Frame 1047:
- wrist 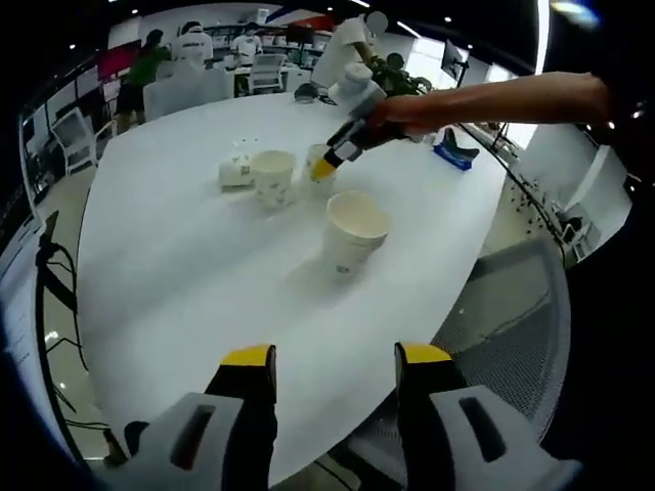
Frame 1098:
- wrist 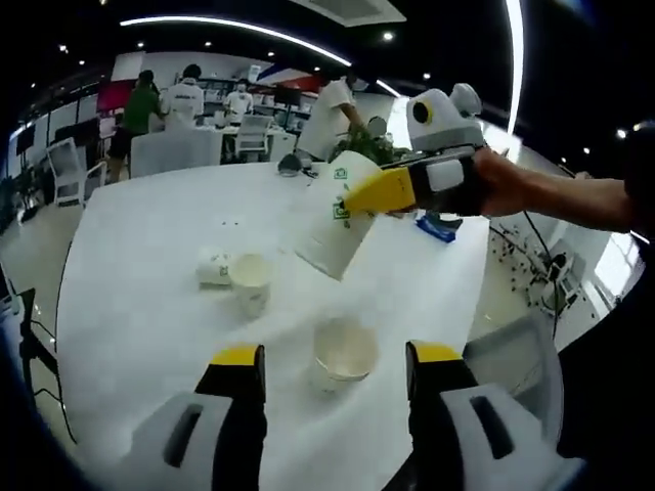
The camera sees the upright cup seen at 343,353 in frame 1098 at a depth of 21.5 cm.
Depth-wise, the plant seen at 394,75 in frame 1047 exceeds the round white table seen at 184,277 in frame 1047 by 37.2 cm.
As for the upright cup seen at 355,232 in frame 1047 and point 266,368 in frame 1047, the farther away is the upright cup seen at 355,232 in frame 1047.
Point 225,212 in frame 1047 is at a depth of 33.4 cm.
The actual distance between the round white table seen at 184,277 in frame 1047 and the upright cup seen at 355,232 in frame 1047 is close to 23.4 cm.
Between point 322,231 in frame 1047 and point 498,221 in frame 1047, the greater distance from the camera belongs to point 498,221 in frame 1047.
